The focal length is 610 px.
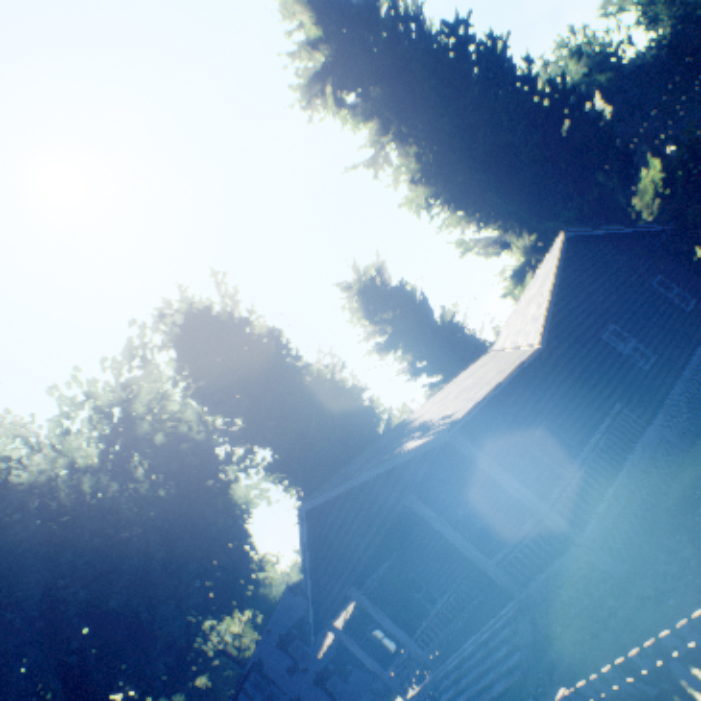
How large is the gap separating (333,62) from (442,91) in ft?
19.3

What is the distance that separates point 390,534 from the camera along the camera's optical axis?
1678 centimetres

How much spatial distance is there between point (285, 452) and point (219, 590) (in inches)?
330

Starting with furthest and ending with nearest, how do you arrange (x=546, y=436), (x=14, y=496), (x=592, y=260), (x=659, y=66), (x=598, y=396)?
(x=659, y=66) > (x=546, y=436) > (x=14, y=496) > (x=592, y=260) > (x=598, y=396)

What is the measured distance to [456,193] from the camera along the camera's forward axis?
2717 cm

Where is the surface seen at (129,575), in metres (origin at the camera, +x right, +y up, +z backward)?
(-8.81, -9.20, -25.28)

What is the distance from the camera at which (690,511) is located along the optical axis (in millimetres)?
10343

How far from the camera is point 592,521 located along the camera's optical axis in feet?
39.4

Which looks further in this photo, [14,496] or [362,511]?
[14,496]

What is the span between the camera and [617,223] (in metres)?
23.8

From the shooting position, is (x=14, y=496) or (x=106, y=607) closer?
(x=14, y=496)

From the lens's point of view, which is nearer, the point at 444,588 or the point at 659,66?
the point at 444,588

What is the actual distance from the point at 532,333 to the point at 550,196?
1337 centimetres

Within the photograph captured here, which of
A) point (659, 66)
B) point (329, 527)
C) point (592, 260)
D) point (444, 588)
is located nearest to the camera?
point (329, 527)

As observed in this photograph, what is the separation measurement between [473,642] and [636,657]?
37.4ft

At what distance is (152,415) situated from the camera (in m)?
29.0

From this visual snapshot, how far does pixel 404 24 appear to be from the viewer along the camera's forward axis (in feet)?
97.2

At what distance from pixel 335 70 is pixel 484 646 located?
26419 mm

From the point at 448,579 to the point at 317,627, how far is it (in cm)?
571

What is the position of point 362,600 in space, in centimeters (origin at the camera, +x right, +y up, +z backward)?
(38, -732, -1733)

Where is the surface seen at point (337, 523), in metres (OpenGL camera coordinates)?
(-0.30, -4.75, -16.48)

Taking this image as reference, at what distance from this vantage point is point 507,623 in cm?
1385

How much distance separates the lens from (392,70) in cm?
2839
